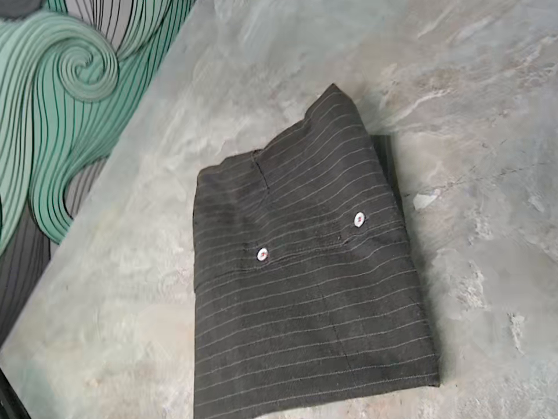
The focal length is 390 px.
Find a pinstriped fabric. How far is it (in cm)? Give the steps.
Position in the image: (313, 330)
Opposite edges: (268, 145), (317, 403)
Apparent size = sqrt((317 - 268)^2 + (403 - 145)^2) = 263 px
Physical size ≈ 23.5 cm
Depth = focal length * physical size / apparent size = 390 * 23.5 / 263 = 34.8 cm
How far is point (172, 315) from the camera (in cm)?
45.9
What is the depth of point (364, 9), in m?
0.490
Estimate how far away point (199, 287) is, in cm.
42.1
